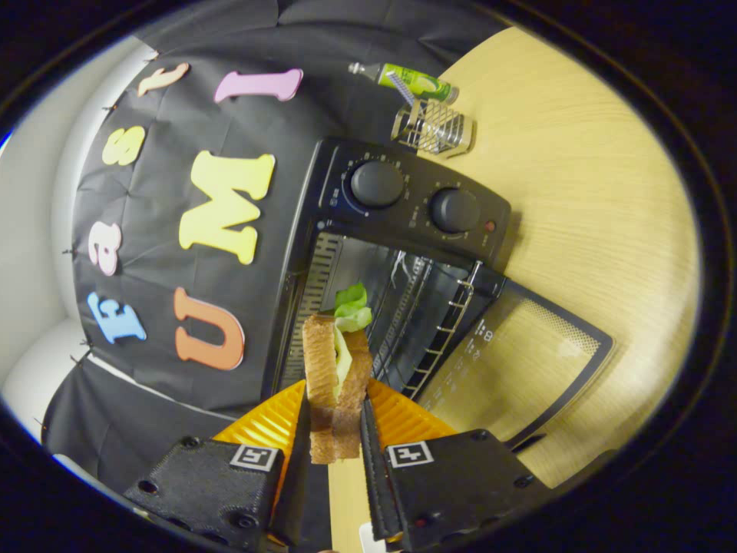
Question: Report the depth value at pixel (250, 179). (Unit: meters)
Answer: 0.633

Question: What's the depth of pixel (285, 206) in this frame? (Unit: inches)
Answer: 25.8

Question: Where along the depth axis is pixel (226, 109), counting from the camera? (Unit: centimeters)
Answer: 55.1

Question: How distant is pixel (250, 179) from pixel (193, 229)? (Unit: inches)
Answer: 10.7

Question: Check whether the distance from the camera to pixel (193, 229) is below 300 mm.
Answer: nope

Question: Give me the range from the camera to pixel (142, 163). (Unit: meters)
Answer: 0.571

